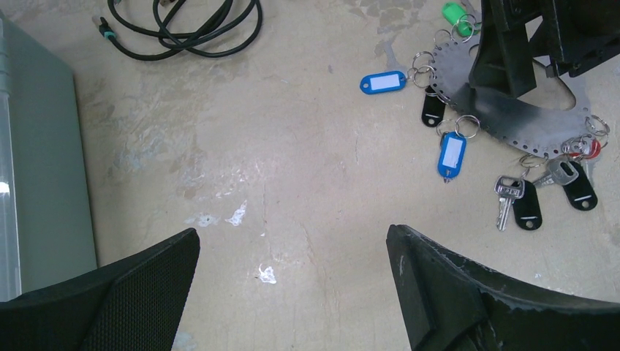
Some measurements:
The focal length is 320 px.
Compute the distance between the fingertips and the black tag at x=526, y=206. Report lengths in inches. Roughly is fine. -> 10 in
whats the distance to the silver key at x=561, y=175 from the gripper fingers
Report lengths in inches. Roughly is fine. -> 11 in
What's the lateral misalignment of the blue-tagged key at x=386, y=82 relative to the jaws, in inches? Roughly is fine. -> 3 in to the right
What's the approach distance from the fingertips to the blue-tagged key at x=386, y=82, in inches? Roughly is fine. -> 9 in
